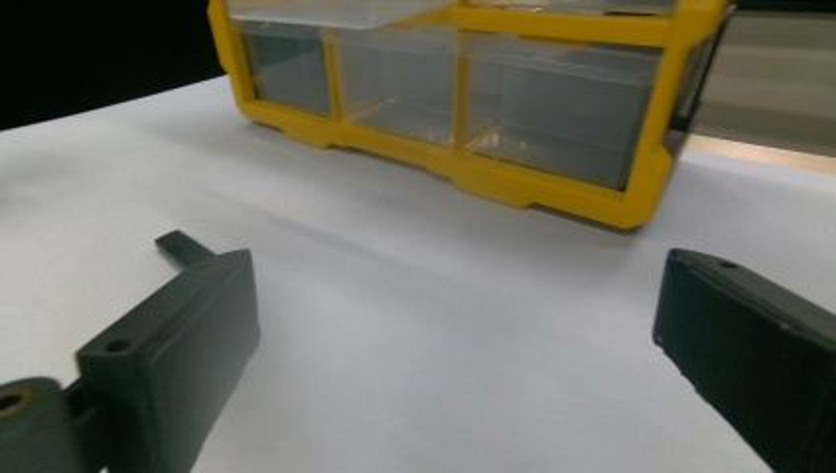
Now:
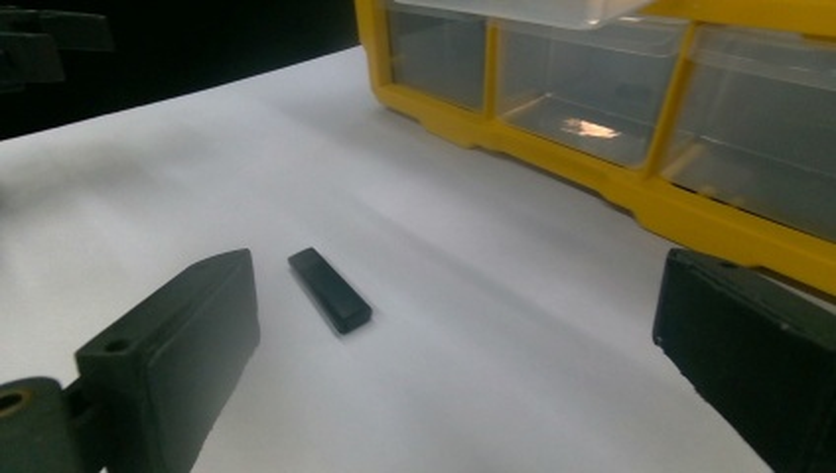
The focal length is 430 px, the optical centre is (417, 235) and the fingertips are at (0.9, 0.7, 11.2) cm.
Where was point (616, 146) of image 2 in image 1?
[439, 133]
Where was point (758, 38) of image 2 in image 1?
[500, 39]
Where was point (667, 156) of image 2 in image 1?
[468, 133]
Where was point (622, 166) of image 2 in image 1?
[437, 144]
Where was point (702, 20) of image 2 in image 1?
[461, 28]
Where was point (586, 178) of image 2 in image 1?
[415, 157]
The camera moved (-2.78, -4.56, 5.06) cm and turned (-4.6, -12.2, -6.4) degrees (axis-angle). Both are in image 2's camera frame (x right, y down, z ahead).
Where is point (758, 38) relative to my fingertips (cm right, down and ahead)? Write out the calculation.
In image 1: (500, 39)
Lens distortion: small
Without the rotation = (500, 39) rotated by (4.6, 12.2, 6.4) degrees = (633, -4)
Parallax in x = 633 - 758 = -125 px
Pixels from centre = 633 - 417 = 216 px
Depth = (focal length * move right - pixels from centre * move ahead) / parallax = (430 * (-2.78) - 216 * 5.06) / (-125) = (-1195.4 - 1092.96) / (-125) = -2288.36 / (-125) = 18.3 cm
Right of the camera ≈ 14.7 cm
Down from the camera ≈ -8.5 cm
Offset = (right, down, depth) - fingertips = (14.7, -8.5, 18.3) - (0.9, 0.7, 11.2) = (13.8, -9.2, 7.1) cm
If I closed now, would that point be between the fingertips? no
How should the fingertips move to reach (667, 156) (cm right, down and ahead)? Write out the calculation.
In image 1: (468, 133)
Lens distortion: small
Without the rotation = (468, 133) rotated by (4.6, 12.2, 6.4) degrees = (581, 101)
Parallax in x = 581 - 667 = -86 px
Pixels from centre = 581 - 417 = 164 px
Depth = (focal length * move right - pixels from centre * move ahead) / parallax = (430 * (-2.78) - 164 * 5.06) / (-86) = (-1195.4 - 829.84) / (-86) = -2025.24 / (-86) = 23.5 cm
Right of the camera ≈ 13.8 cm
Down from the camera ≈ -4.4 cm
Offset = (right, down, depth) - fingertips = (13.8, -4.4, 23.5) - (0.9, 0.7, 11.2) = (12.9, -5.1, 12.3) cm
If I closed now, would that point be between the fingertips? no
